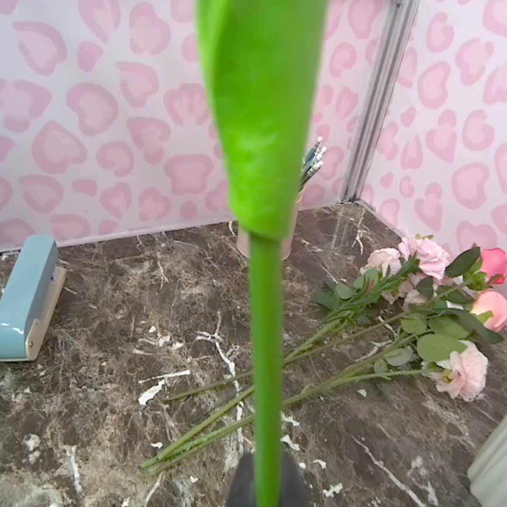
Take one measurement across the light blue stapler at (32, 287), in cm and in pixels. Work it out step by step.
Actual size ≈ 14.5 cm
Edges: (6, 361), (51, 237)
Apparent size = √((51 − 6)² + (361 − 237)²) = 132 px
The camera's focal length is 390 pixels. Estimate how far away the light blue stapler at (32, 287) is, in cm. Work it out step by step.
Distance from the camera = focal length × actual size / apparent size = 390 × 14.5 / 132 = 42.8 cm
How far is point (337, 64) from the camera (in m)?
0.72
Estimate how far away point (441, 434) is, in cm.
42.7
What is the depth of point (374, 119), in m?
0.79
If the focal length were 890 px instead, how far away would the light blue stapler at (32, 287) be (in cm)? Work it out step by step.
Distance from the camera = focal length × actual size / apparent size = 890 × 14.5 / 132 = 97.8 cm
